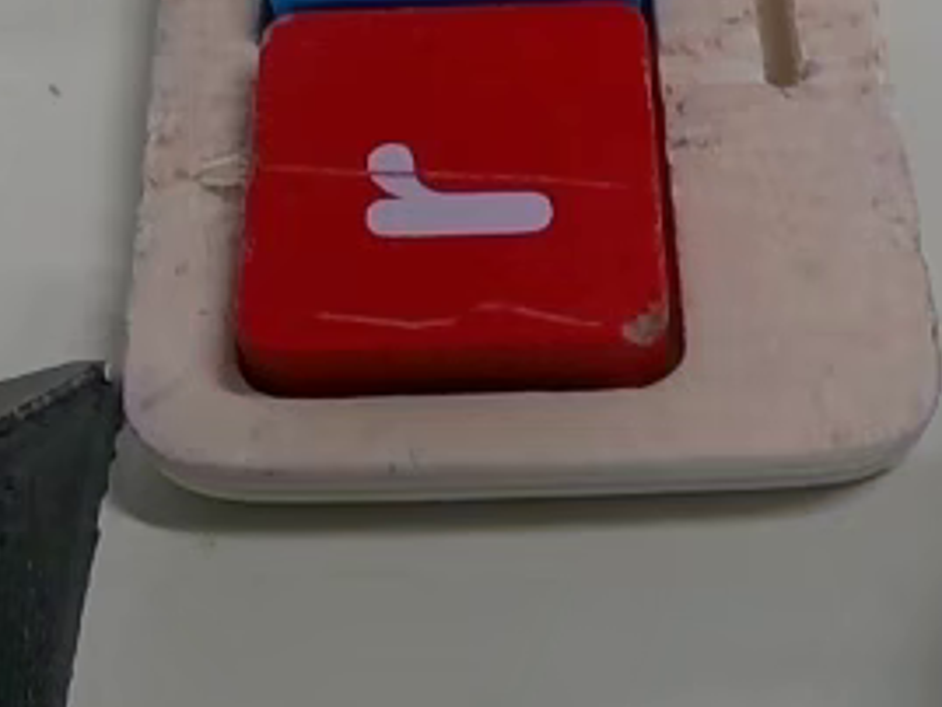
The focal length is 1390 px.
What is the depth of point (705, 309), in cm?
9.8
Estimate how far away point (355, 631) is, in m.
0.10
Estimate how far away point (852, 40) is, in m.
0.11
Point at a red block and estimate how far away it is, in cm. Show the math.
Location: (456, 229)
Endpoints: (246, 204), (662, 193)
Apparent span = √((662 − 246)² + (204 − 193)²) = 416 px
True span ≈ 2.9 cm
Depth = focal length × true span ÷ apparent span = 1390 × 2.9 ÷ 416 = 9.7 cm
